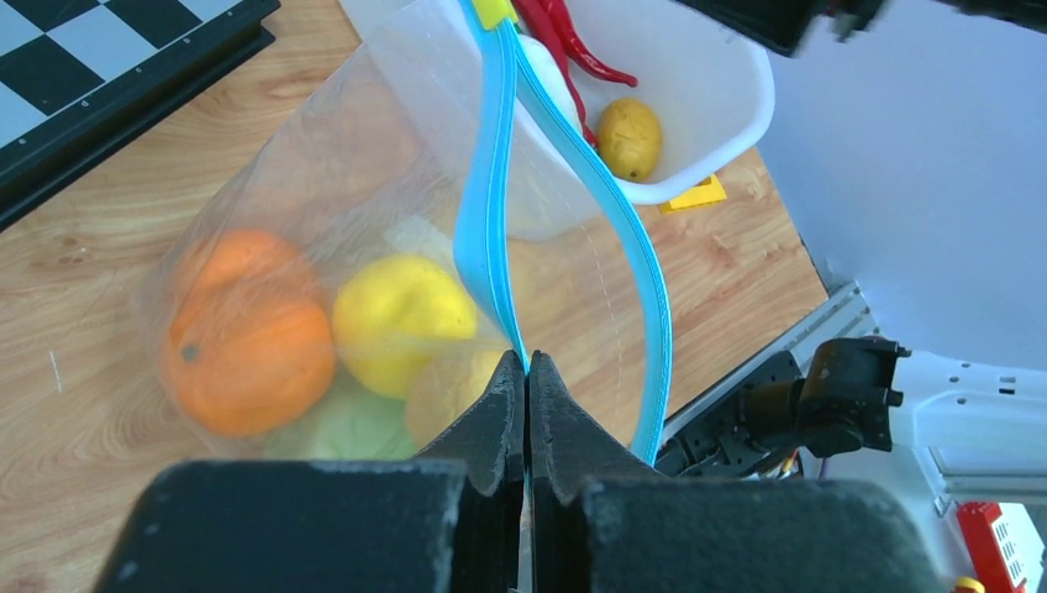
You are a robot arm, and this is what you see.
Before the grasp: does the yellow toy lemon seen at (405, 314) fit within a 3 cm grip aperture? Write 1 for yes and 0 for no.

0

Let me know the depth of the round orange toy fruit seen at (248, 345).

23.4 cm

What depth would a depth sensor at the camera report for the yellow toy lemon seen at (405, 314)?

25.4 cm

